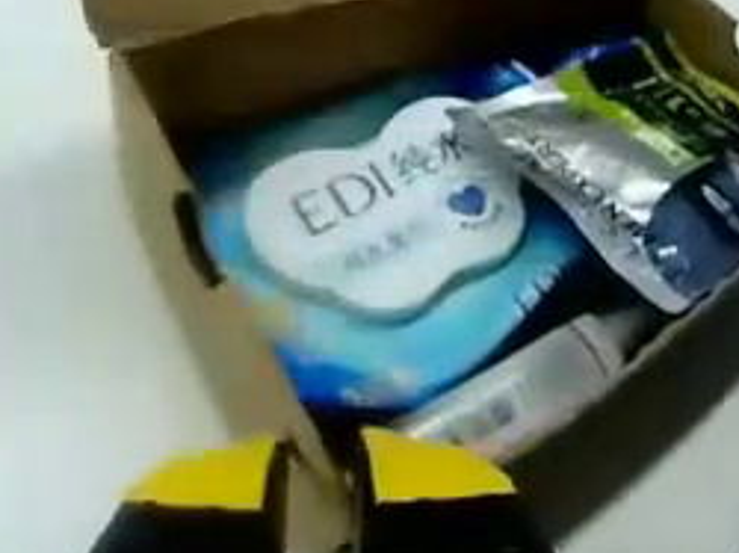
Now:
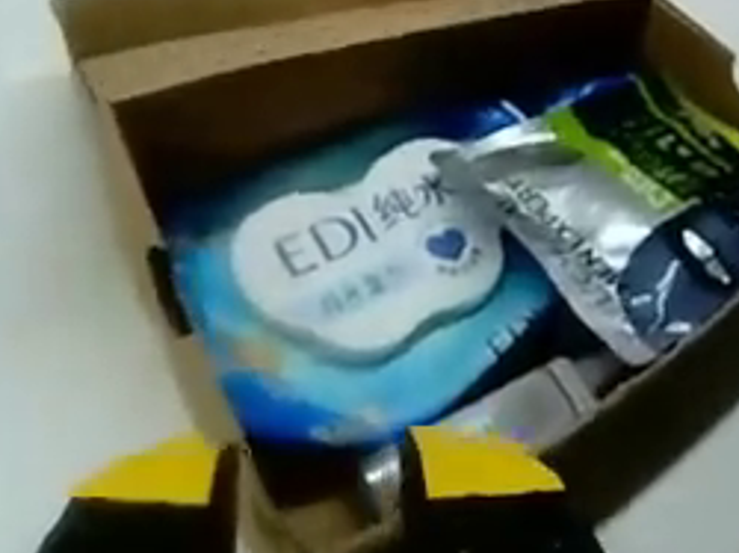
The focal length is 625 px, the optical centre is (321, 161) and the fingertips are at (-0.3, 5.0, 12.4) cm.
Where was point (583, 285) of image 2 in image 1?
[611, 237]
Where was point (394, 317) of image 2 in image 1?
[419, 274]
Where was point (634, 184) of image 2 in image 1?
[649, 142]
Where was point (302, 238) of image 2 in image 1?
[320, 195]
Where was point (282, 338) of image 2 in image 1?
[303, 298]
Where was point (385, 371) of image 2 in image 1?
[412, 329]
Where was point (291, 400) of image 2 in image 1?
[316, 362]
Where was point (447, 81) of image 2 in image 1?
[458, 40]
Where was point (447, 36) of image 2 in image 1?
out of view
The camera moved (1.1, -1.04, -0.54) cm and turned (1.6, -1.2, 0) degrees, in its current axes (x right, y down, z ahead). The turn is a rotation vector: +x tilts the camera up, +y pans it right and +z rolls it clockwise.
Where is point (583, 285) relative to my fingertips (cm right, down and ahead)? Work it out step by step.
Same point in image 1: (611, 237)
Lens distortion: noticeable, but triangulation still works here
Corrected for the turn = (611, 237) rotated by (-1.6, 1.2, 0) degrees = (628, 256)
Disparity in x = 628 - 583 = 45 px
Pixels from centre = 628 - 321 = 307 px
Depth = (focal length × move right - pixels from centre × move ahead) / disparity = (625 × 1.1 - 307 × (-0.54)) / 45 = (687.5 - (-165.78)) / 45 = 853.28 / 45 = 19.0 cm
Right of the camera ≈ 8.6 cm
Down from the camera ≈ 4.1 cm
Offset = (right, down, depth) - fingertips = (8.6, 4.1, 19.0) - (-0.3, 5.0, 12.4) = (8.9, -0.9, 6.6) cm
Is that point where the fingertips would close? no
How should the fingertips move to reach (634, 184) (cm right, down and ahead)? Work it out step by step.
Same point in image 1: (649, 142)
Lens distortion: too large to triangulate
Depth by eye ≈ 23.0 cm
Right of the camera ≈ 12.6 cm
Down from the camera ≈ 0.9 cm
Offset = (right, down, depth) - fingertips = (12.6, 0.9, 23.0) - (-0.3, 5.0, 12.4) = (12.9, -4.1, 10.6) cm
Is that point where the fingertips would close? no
